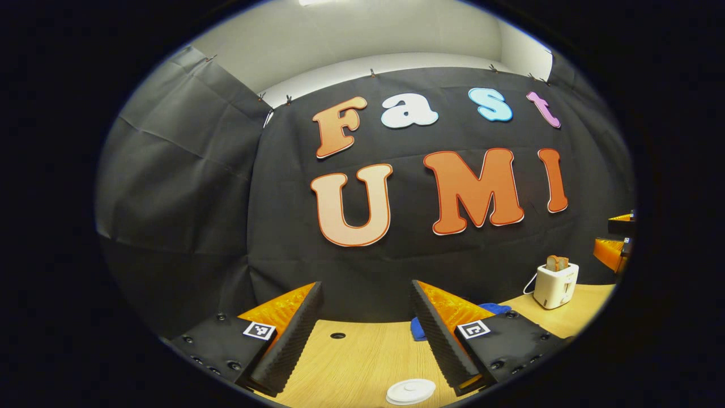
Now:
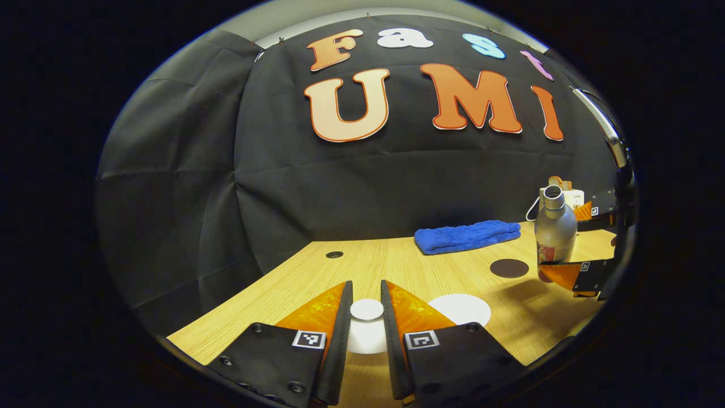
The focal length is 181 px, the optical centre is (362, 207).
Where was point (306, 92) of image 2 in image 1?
[312, 185]
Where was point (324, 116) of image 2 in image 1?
[330, 218]
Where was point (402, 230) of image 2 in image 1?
[401, 316]
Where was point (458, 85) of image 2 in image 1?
[461, 179]
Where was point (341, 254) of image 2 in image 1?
[343, 335]
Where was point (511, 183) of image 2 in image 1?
[508, 271]
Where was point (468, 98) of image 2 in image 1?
[470, 193]
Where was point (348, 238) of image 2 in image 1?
[352, 320]
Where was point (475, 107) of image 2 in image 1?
[477, 203]
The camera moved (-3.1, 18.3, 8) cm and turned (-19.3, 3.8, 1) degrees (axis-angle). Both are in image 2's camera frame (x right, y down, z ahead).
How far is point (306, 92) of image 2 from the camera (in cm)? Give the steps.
Match in image 1: (312, 185)
Lens distortion: too large to triangulate
Depth by eye ≈ 55.1 cm
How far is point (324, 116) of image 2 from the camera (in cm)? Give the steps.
Match in image 1: (330, 218)
Lens distortion: too large to triangulate
Depth by eye ≈ 56.9 cm
